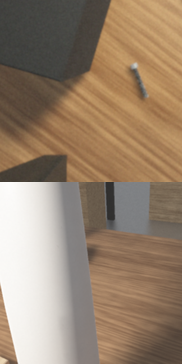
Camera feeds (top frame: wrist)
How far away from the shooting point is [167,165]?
150mm

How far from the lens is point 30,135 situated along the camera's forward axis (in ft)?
0.54

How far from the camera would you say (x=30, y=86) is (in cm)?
15.9

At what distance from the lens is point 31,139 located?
6.46 inches

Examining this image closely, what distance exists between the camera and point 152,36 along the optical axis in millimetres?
139
